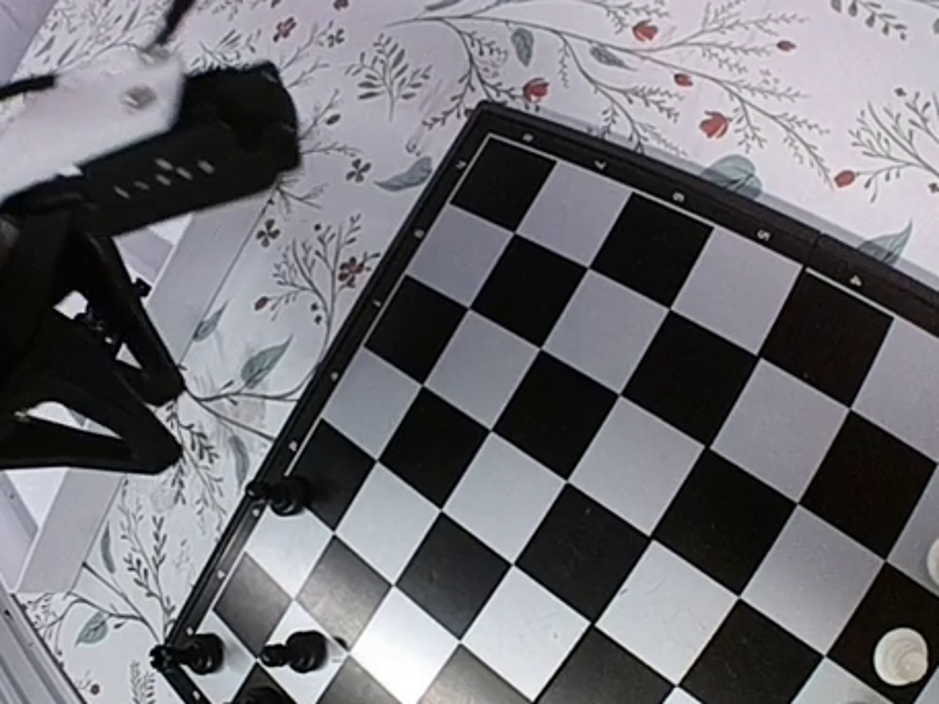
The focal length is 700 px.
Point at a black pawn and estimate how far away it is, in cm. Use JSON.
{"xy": [305, 651], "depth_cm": 24.3}
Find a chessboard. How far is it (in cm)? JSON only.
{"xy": [635, 443], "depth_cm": 20.4}
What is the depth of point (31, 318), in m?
0.16
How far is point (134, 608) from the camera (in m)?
0.33
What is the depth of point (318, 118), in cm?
32.9
